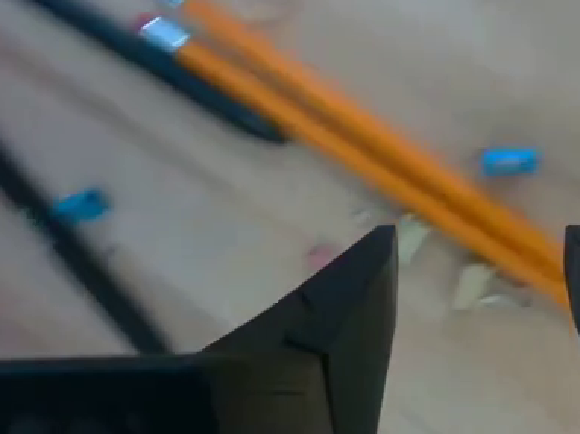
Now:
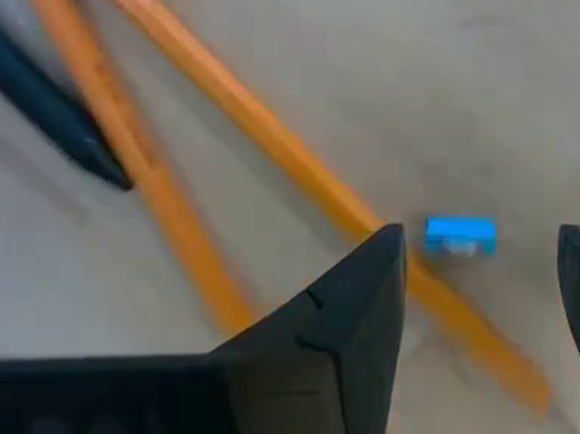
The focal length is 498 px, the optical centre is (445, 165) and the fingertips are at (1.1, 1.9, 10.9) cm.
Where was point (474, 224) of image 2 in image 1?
[519, 152]
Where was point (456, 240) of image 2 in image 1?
[506, 164]
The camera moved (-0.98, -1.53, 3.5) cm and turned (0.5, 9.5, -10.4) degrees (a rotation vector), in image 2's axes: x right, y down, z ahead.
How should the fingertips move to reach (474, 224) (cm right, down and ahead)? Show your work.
In image 1: (519, 152)
Lens distortion: small
With the camera's turn undone = (519, 152) rotated by (-0.5, -9.5, 10.4) degrees = (437, 162)
Parallax in y = 162 - 224 = -62 px
Pixels from centre = 162 - 165 = -3 px
Depth = (focal length * move down - pixels from centre * move ahead) / parallax = (498 * (-1.53) - (-3) * 3.5) / (-62) = (-761.94 - (-10.5)) / (-62) = -751.44 / (-62) = 12.1 cm
Right of the camera = (x - centre x) * depth / focal length = (474 - 445) * 12.1 / 498 = 0.7 cm
Down from the camera = (y - centre y) * depth / focal length = (224 - 165) * 12.1 / 498 = 1.4 cm
Offset = (right, down, depth) - fingertips = (0.7, 1.4, 12.1) - (1.1, 1.9, 10.9) = (-0.4, -0.5, 1.2) cm
If I closed now, would that point be between the fingertips? maybe
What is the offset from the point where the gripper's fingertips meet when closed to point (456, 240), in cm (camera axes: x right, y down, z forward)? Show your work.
In image 1: (506, 164)
Lens distortion: small
With the camera's turn undone = (506, 164) rotated by (-0.5, -9.5, 10.4) degrees = (422, 172)
Parallax in y = 172 - 240 = -68 px
Pixels from centre = 172 - 165 = 7 px
Depth = (focal length * move down - pixels from centre * move ahead) / parallax = (498 * (-1.53) - 7 * 3.5) / (-68) = (-761.94 - 24.5) / (-68) = -786.44 / (-68) = 11.6 cm
Right of the camera = (x - centre x) * depth / focal length = (456 - 445) * 11.6 / 498 = 0.3 cm
Down from the camera = (y - centre y) * depth / focal length = (240 - 165) * 11.6 / 498 = 1.7 cm
Offset = (right, down, depth) - fingertips = (0.3, 1.7, 11.6) - (1.1, 1.9, 10.9) = (-0.8, -0.2, 0.7) cm
If I closed now, would that point be between the fingertips? maybe
